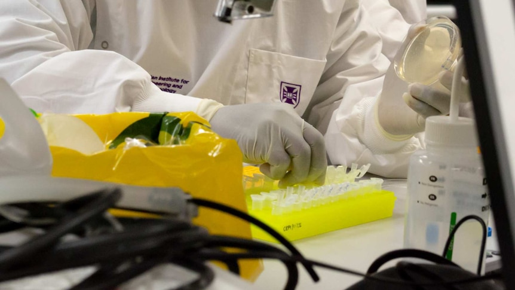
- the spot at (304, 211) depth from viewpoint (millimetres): 849
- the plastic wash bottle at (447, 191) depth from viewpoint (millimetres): 668
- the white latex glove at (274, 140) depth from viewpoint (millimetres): 984
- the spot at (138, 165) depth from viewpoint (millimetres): 653
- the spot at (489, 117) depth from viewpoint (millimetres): 501
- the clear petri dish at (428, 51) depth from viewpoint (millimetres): 979
